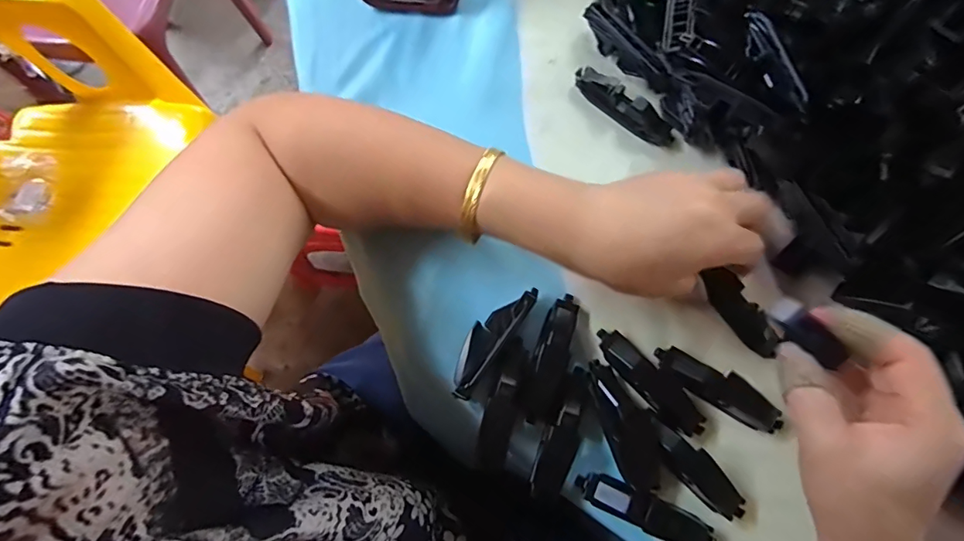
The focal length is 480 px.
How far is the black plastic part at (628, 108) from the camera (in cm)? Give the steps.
Edges: (577, 70), (674, 142)
True size ≈ 8.5 cm
Size in the image = √((674 − 577)² + (142 − 70)²) = 121 px
Distance from the camera = focal length × true size ÷ size in the image = 480 × 8.5 ÷ 121 = 33.7 cm
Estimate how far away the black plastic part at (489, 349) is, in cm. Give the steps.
Edges: (532, 288), (455, 396)
True size ≈ 8.3 cm
Size in the image = √((532 − 455)² + (396 − 288)²) = 133 px
Distance from the camera = focal length × true size ÷ size in the image = 480 × 8.3 ÷ 133 = 30.0 cm
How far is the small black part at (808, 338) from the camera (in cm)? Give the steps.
Edges: (775, 303), (841, 365)
True size ≈ 4.8 cm
Size in the image = √((841 − 775)² + (365 − 303)²) = 91 px
Distance from the camera = focal length × true size ÷ size in the image = 480 × 4.8 ÷ 91 = 25.3 cm
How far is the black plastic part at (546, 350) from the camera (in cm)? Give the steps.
Edges: (566, 294), (535, 422)
True size ≈ 8.1 cm
Size in the image = √((566 − 535)² + (422 − 294)²) = 132 px
Distance from the camera = focal length × true size ÷ size in the image = 480 × 8.1 ÷ 132 = 29.5 cm
